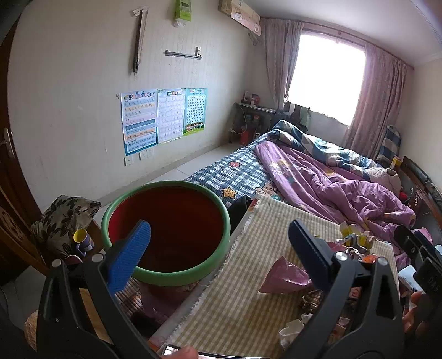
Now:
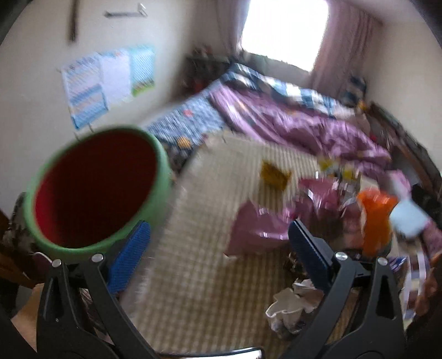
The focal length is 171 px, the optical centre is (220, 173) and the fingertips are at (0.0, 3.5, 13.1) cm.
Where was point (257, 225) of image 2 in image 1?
[285, 274]
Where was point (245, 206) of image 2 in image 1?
[279, 260]
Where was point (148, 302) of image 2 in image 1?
[197, 315]
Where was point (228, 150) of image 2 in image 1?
[271, 214]
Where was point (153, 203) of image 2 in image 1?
[220, 252]
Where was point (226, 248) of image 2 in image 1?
[260, 287]
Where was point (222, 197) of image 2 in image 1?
[263, 251]
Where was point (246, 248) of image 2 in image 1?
[274, 289]
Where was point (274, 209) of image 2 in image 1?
[299, 265]
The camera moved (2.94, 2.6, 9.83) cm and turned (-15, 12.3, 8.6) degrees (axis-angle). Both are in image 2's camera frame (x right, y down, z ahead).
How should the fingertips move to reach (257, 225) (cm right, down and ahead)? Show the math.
Match in image 1: (285, 274)
Lens distortion: too large to triangulate
Depth ≈ 19.2 cm
Right of the camera ≈ 4.5 cm
Down from the camera ≈ 6.2 cm
Offset = (right, down, depth) − fingertips = (4.5, 6.2, 19.2) − (0.0, 3.5, 13.1) = (4.5, 2.7, 6.1) cm
Would closing now pinch that exact spot? no
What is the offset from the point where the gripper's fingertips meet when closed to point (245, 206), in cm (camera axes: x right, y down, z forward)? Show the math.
Match in image 1: (279, 260)
Lens distortion: too large to triangulate
Depth ≈ 19.9 cm
Right of the camera ≈ 3.1 cm
Down from the camera ≈ 3.9 cm
Offset = (right, down, depth) − fingertips = (3.1, 3.9, 19.9) − (0.0, 3.5, 13.1) = (3.1, 0.4, 6.8) cm
Would closing now pinch that exact spot? no
